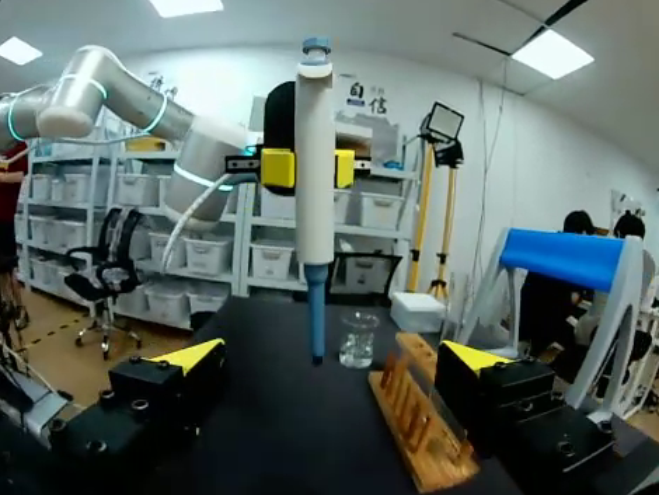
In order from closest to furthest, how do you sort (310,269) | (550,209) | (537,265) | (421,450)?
(310,269), (421,450), (537,265), (550,209)

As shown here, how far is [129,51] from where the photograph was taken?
6.945 feet

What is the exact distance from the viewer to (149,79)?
2250 mm

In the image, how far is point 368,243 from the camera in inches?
93.77

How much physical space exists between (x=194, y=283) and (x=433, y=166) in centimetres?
226.8

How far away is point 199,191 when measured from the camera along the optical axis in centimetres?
37.9

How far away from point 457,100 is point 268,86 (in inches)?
70.68

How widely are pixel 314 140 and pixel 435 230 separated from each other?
2.505 meters

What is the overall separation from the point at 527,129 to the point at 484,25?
140.3 cm

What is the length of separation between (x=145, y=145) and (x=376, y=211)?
1.838 meters

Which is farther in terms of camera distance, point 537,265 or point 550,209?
point 550,209

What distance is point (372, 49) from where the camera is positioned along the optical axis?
2.295 m

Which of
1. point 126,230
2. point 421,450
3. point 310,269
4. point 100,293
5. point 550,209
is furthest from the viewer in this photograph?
point 550,209

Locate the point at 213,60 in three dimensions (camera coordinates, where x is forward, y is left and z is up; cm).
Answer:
(227.8, 112.1, 178.3)

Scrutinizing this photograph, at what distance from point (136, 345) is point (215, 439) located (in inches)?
76.34

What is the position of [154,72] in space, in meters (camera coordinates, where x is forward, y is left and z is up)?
(2.246, 1.797, 1.778)

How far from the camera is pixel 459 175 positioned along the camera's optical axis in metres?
2.486

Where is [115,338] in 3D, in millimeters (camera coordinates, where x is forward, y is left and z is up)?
(1667, 1555, -669)

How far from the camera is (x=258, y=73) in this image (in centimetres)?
232.1

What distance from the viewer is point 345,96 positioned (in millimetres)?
2381

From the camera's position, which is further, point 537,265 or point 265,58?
point 265,58

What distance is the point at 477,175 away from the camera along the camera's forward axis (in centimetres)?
249.3

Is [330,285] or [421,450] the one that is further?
[330,285]
